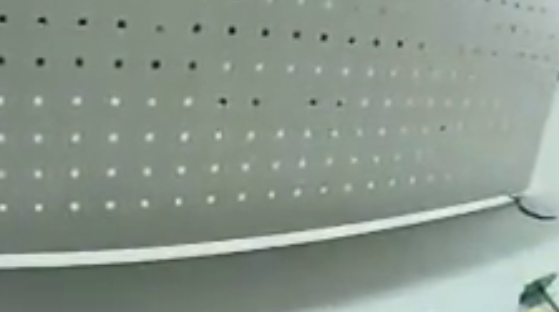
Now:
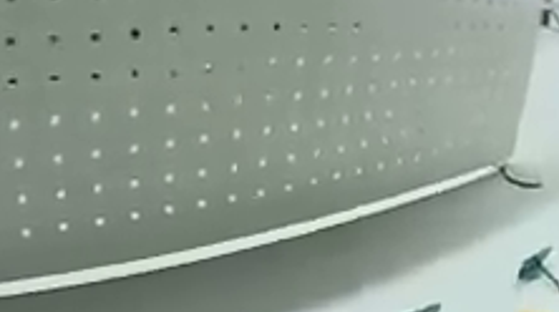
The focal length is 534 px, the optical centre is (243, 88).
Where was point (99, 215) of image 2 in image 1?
[110, 198]
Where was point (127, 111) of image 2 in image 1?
[146, 101]
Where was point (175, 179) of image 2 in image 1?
[186, 172]
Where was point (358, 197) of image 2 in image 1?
[367, 211]
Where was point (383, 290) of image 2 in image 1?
[381, 300]
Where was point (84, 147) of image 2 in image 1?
[102, 130]
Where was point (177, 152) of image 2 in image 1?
[191, 146]
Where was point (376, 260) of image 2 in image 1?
[378, 273]
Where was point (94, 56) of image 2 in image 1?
[119, 46]
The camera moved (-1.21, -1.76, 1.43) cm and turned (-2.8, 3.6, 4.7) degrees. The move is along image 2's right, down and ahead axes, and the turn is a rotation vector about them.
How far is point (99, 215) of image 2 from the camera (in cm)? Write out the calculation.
Match in image 1: (110, 198)
Lens distortion: too large to triangulate
Depth: about 34.9 cm
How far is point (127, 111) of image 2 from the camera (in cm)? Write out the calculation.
Match in image 1: (146, 101)
Lens distortion: small
Without the rotation = (146, 101) rotated by (2.8, -3.6, -4.7) degrees = (111, 84)
Parallax in y = 84 - 111 = -27 px
Pixels from centre = 84 - 88 = -4 px
Depth = (focal length * move down - pixels from centre * move ahead) / parallax = (534 * (-1.76) - (-4) * 1.43) / (-27) = (-939.84 - (-5.72)) / (-27) = -934.12 / (-27) = 34.6 cm
